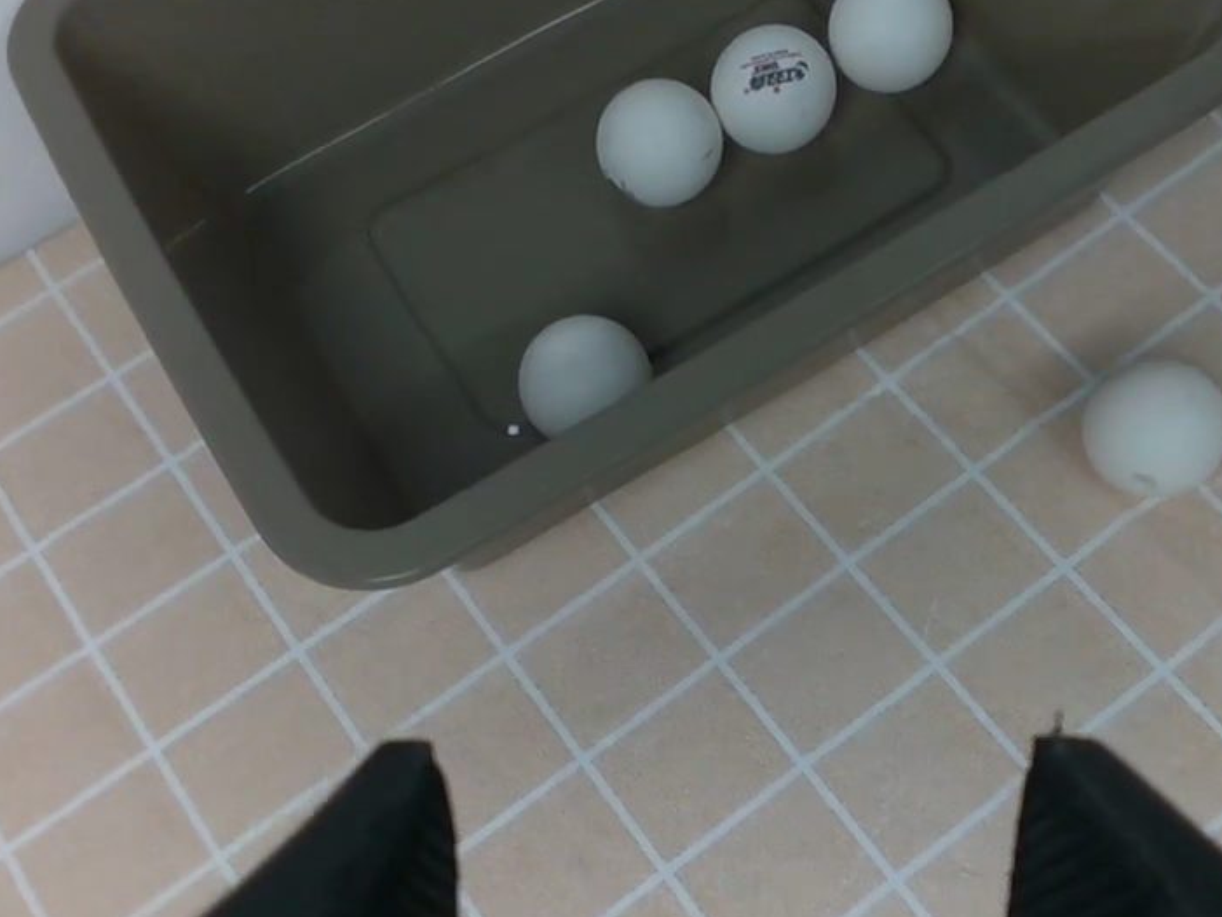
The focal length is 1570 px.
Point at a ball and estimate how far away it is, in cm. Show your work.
Pixel: (888, 14)
Endpoints: (828, 29), (952, 29)
Size in pixels = 952 - 828 = 124 px
Physical size ≈ 3.9 cm
Depth = focal length * physical size / size in pixels = 1570 * 3.9 / 124 = 49.4 cm
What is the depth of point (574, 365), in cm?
45.0
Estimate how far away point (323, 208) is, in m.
0.53
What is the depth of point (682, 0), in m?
0.55
